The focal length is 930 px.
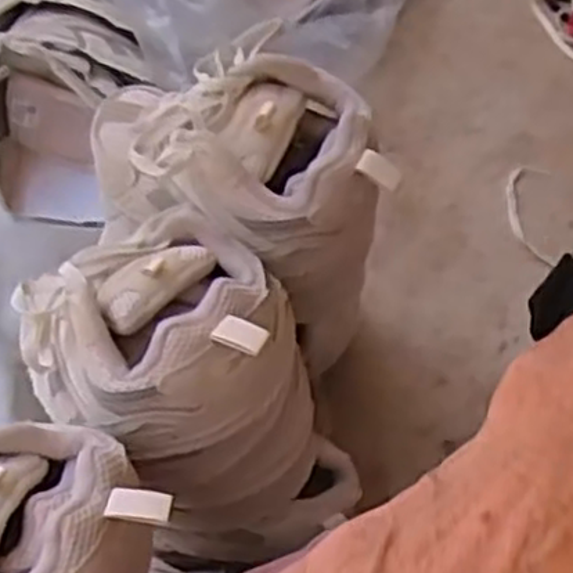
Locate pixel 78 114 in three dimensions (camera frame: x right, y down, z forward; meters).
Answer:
(-0.194, -0.159, 0.939)

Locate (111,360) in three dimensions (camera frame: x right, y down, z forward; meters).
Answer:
(-0.093, 0.041, 0.511)

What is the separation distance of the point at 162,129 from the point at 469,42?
58.7cm

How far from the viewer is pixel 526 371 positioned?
0.246 m

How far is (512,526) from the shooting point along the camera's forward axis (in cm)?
22.1

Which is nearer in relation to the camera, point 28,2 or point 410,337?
point 410,337

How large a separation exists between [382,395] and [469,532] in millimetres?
571

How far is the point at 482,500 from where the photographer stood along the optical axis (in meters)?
0.229

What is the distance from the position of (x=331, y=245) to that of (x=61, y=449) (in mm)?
211

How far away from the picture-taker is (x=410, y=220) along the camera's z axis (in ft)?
3.073

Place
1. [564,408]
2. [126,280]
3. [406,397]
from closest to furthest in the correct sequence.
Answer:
[564,408], [126,280], [406,397]

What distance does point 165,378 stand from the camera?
1.655ft

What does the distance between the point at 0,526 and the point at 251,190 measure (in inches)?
9.51

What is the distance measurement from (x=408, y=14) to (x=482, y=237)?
1.088 feet

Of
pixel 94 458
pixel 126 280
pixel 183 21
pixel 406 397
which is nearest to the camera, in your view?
pixel 94 458

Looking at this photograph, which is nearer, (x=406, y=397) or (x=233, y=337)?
(x=233, y=337)

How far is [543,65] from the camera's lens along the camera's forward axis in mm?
1040

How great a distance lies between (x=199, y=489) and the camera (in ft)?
1.965

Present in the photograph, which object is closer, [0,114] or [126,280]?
[126,280]

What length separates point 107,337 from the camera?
1.707ft

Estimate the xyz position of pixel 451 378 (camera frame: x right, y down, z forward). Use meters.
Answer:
(0.144, 0.080, 0.800)

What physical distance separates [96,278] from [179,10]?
0.443 m

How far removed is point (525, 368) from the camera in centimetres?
24.8
